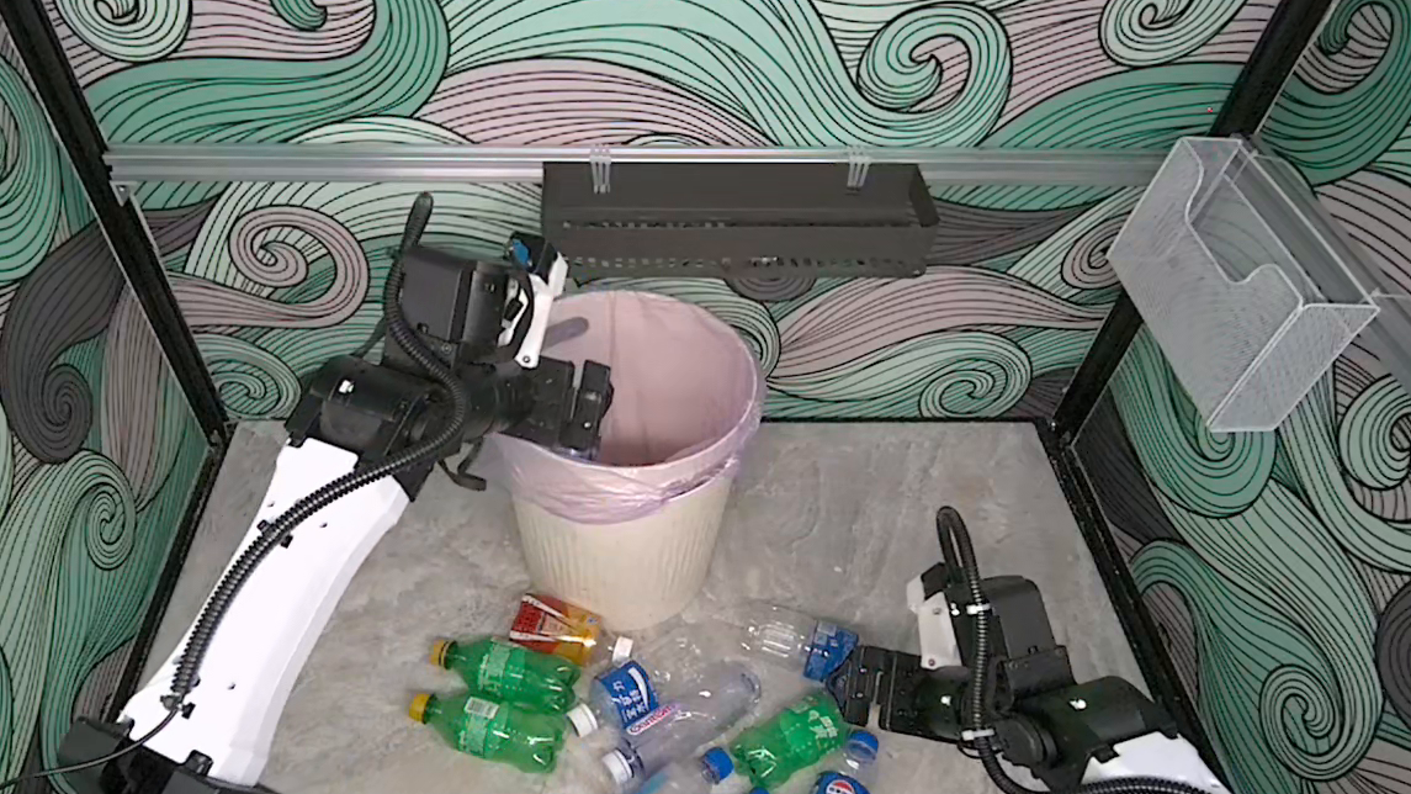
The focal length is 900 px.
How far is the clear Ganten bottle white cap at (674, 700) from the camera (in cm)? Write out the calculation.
Edge pixels: (589, 700), (759, 700)
Actual size ≈ 17.9 cm
Size in pixels = 759 − 589 = 170 px
Depth = focal length × actual size ÷ size in pixels = 900 × 17.9 ÷ 170 = 94.8 cm
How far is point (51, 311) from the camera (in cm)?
91.7
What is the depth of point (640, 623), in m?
0.996
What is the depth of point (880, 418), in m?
1.260
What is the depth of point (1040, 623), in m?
0.631
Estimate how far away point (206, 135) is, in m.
0.964
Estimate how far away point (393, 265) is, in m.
0.547
